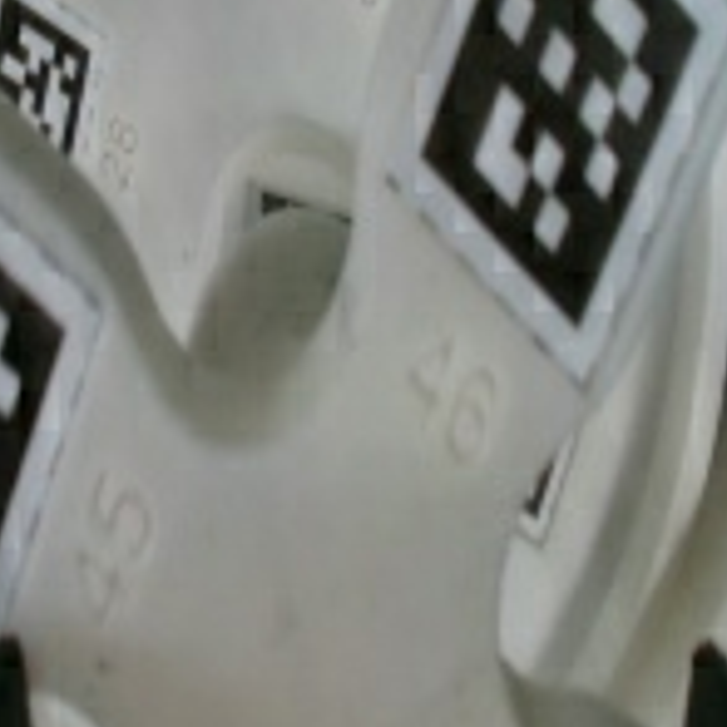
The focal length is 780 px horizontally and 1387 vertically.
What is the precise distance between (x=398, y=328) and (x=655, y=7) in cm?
2.9

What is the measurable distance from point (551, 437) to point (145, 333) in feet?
0.134

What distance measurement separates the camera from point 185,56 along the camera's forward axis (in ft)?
0.584

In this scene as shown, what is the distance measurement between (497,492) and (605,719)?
2.4 centimetres

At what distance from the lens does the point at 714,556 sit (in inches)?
7.48

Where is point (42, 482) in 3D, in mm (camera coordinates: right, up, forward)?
(-31, -6, 74)

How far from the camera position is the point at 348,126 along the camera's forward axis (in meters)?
0.185

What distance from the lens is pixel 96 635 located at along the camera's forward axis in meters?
0.077

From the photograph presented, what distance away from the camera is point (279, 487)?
77 millimetres

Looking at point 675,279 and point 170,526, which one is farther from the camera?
point 675,279

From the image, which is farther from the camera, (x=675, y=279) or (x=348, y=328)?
(x=675, y=279)

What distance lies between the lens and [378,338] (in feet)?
0.249

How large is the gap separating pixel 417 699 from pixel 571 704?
21 millimetres

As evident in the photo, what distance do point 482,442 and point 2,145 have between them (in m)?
0.049

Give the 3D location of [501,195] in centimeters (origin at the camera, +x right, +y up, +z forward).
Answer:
(1.3, 0.9, 7.6)

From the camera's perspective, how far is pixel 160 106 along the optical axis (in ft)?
0.588

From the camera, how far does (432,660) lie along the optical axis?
3.24 inches

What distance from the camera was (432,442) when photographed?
78 millimetres

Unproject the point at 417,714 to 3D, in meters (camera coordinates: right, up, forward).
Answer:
(0.006, -0.021, 0.083)

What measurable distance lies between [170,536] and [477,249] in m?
0.034

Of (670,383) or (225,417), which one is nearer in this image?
(225,417)
